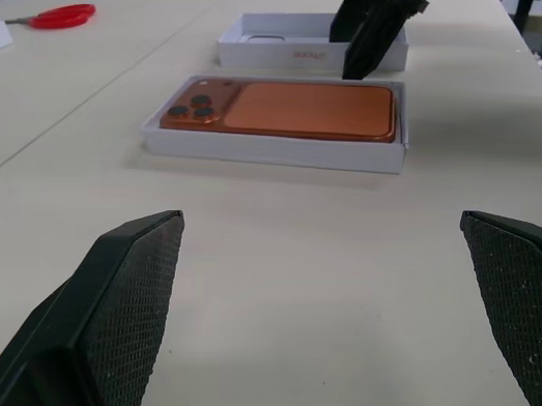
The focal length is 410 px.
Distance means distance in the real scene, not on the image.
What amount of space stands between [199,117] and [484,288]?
221mm

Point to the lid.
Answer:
[264, 41]

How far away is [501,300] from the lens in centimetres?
8.5

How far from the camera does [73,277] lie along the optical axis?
0.223 feet

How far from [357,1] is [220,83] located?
0.139 meters

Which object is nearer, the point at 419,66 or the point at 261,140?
the point at 261,140

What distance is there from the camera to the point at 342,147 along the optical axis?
247 mm

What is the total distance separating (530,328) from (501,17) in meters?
0.537

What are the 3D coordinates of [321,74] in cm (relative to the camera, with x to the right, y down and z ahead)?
(4.7, -12.0, 37.3)

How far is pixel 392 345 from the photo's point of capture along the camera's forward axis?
0.160 metres

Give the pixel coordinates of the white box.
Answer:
(264, 149)

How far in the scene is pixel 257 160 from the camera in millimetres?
269

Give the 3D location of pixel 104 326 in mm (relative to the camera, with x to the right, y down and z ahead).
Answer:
(-25, 19, 63)

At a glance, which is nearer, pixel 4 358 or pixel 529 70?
pixel 4 358

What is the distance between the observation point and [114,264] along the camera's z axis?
0.070m

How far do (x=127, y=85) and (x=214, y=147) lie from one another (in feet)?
0.542

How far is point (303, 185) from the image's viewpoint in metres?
0.248

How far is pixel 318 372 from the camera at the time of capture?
154mm

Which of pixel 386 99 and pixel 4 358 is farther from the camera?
pixel 386 99
